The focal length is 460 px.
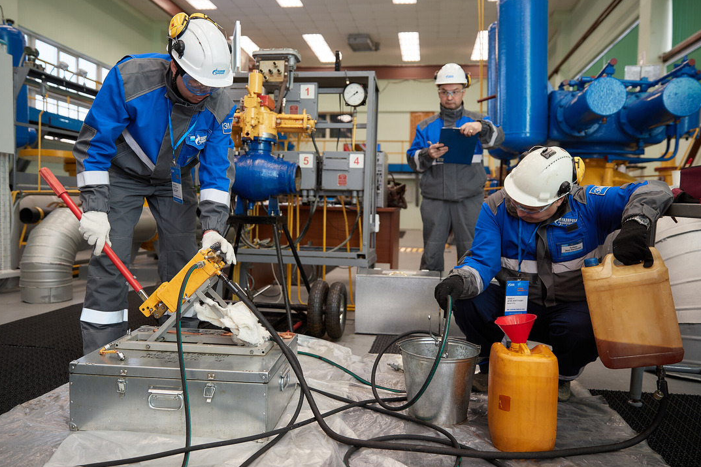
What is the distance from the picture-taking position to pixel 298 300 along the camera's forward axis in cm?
297

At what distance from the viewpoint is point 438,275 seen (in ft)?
8.08

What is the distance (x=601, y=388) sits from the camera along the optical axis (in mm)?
1765

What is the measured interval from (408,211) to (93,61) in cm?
830

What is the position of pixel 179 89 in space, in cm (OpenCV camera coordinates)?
(-58, -49, 154)

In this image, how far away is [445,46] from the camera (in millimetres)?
10573

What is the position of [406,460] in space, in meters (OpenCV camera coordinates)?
(0.15, 0.59, 1.18)

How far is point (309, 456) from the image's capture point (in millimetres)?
1137

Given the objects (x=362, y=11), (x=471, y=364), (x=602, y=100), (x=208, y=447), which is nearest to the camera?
(x=208, y=447)

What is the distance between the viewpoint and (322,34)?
32.8 feet

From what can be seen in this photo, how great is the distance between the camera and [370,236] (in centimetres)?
295

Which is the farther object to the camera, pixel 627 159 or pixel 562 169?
pixel 627 159

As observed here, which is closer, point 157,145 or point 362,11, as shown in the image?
point 157,145

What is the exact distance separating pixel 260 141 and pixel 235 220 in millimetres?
464

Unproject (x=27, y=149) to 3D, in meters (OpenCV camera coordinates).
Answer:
(-3.05, -0.79, 4.30)

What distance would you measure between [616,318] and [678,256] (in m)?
0.99

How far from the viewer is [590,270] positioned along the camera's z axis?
1.27m

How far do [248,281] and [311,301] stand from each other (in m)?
1.21

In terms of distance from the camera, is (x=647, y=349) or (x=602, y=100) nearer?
(x=647, y=349)

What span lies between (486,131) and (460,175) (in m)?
0.29

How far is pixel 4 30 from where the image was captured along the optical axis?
188 inches

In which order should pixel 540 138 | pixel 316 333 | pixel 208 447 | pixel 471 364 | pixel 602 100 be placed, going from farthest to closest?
pixel 540 138 > pixel 602 100 > pixel 316 333 > pixel 471 364 > pixel 208 447

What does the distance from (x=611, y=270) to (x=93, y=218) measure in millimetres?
1531
